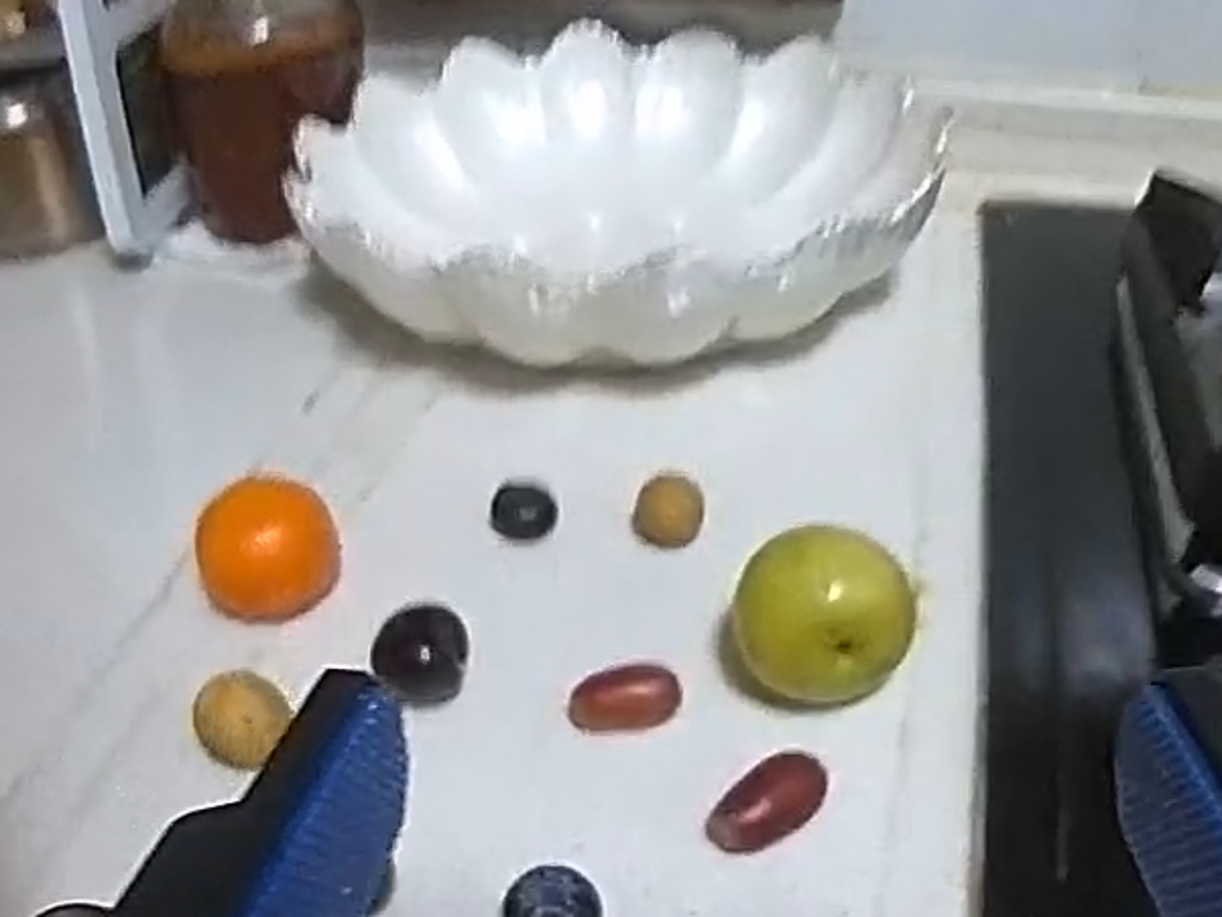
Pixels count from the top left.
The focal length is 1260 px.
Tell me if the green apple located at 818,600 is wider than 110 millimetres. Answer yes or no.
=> no
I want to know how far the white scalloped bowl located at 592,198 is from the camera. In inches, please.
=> 24.1 inches
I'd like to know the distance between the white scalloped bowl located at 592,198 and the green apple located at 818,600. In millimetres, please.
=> 342 millimetres
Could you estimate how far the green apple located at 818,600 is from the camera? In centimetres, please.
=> 31.3 centimetres
